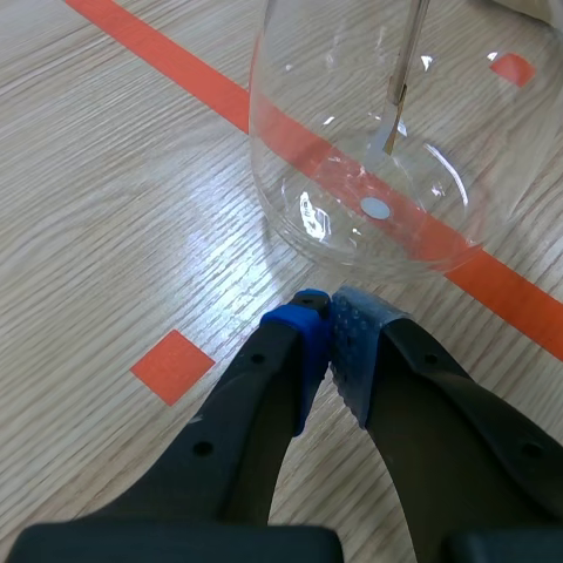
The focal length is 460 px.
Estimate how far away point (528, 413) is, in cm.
14.3
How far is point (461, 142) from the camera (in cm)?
20.2
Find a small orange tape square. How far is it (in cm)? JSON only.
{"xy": [175, 364], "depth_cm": 15.2}
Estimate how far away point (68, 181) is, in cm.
19.2
